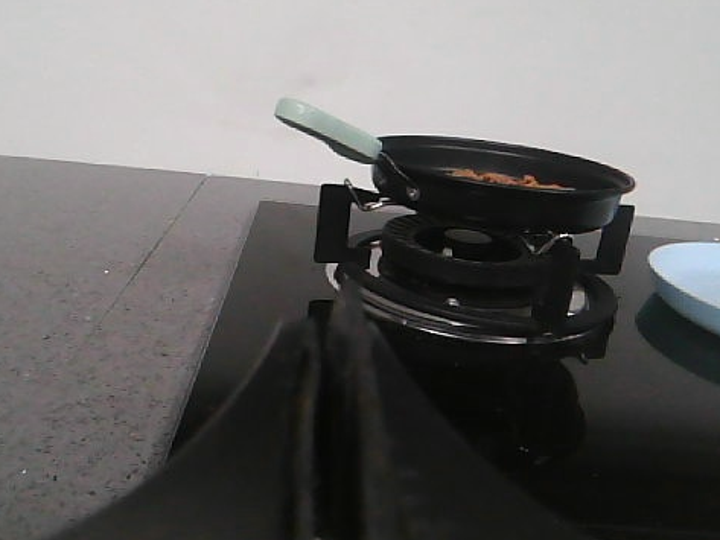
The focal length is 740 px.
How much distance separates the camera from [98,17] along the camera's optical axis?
673 mm

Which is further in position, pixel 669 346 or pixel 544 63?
pixel 544 63

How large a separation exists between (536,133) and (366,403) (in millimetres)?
684

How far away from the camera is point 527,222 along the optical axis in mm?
400

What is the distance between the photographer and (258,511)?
0.208ft

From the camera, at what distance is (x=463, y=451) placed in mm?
78

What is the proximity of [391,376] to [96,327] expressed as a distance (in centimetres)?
32.8

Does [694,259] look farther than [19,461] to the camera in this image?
Yes

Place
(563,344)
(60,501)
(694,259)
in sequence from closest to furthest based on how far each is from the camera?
1. (60,501)
2. (563,344)
3. (694,259)

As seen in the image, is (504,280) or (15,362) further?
(504,280)

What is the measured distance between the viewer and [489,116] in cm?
72.5

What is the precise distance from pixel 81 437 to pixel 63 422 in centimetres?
1.5

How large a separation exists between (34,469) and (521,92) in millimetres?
574

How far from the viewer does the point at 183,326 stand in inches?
15.90

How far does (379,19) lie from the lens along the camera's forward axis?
68.6 centimetres

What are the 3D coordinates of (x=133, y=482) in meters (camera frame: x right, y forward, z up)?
(-0.082, 0.276, -0.076)

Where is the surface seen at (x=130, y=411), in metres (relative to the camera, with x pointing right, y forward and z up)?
(-0.097, 0.320, -0.059)

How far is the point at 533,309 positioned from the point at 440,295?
0.05 metres

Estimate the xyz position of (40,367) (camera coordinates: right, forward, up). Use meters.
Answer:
(-0.147, 0.346, -0.045)

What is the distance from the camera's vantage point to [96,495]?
0.879 ft

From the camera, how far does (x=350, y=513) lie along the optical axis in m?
0.08

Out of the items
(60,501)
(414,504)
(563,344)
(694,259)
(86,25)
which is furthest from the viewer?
(86,25)

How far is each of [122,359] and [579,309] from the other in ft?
0.87
